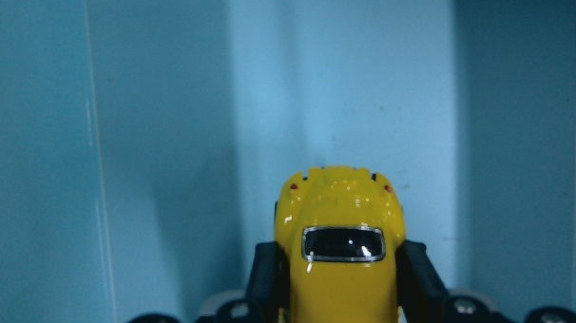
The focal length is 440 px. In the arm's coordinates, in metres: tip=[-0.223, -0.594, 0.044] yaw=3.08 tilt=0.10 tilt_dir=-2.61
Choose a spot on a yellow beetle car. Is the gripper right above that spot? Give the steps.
Yellow beetle car: pixel (338, 218)
Spot straight below the gripper: (339, 271)
Gap right in the image: about -0.003 m
Gap up in the image: about 0.025 m
Image right, in the arm's axes = (cos(yaw), sin(yaw)) = (cos(3.08), sin(3.08)) = (-0.998, 0.062)
Image up, in the arm's axes = (-sin(yaw), cos(yaw)) = (-0.062, -0.998)
Move = gap right * image right + gap up * image up = -0.003 * (-0.998, 0.062) + 0.025 * (-0.062, -0.998) = (0.001, -0.025) m
New position = tip + move = (-0.223, -0.594) + (0.001, -0.025) = (-0.222, -0.619) m
Distance to move = sqrt(0.001^2 + (-0.025)^2) = 0.025 m
Lined up (within 0.02 m)? 0.025 >= 0.02, so no
